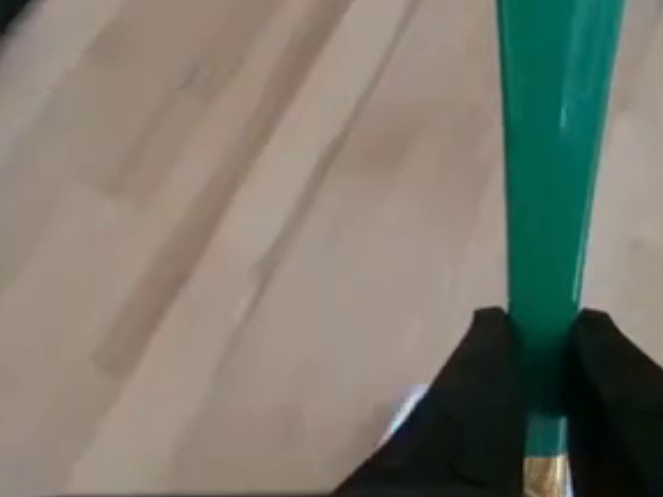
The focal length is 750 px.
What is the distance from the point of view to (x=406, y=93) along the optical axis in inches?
22.59

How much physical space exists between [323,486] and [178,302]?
0.494 ft

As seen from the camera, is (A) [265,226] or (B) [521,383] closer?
(B) [521,383]

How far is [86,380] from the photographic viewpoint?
0.491 meters

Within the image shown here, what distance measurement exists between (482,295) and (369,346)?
91mm

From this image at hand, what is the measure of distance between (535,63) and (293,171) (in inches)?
18.14

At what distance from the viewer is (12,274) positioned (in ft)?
1.651

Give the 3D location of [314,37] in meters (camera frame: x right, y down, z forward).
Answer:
(-0.012, -0.161, 0.576)

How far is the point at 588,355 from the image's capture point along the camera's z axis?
8.6 centimetres

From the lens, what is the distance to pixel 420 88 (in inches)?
22.71

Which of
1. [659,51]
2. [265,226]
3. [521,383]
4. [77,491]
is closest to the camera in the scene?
[521,383]

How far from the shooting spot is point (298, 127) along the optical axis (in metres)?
0.555

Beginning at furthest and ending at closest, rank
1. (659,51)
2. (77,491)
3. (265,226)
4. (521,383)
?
1. (659,51)
2. (265,226)
3. (77,491)
4. (521,383)

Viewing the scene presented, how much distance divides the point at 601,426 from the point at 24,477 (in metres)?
0.462

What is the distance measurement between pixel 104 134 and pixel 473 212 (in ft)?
0.859

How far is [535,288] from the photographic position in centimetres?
9.8

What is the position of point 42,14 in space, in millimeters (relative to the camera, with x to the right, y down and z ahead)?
(-196, -163, 553)

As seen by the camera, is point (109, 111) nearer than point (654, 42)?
Yes

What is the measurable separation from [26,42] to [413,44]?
27.3 cm

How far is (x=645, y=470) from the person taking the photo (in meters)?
0.060

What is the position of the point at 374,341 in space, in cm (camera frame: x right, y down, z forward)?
(3.1, 6.3, 51.9)

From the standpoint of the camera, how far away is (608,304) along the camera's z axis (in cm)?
54.8

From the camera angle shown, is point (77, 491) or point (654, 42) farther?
point (654, 42)
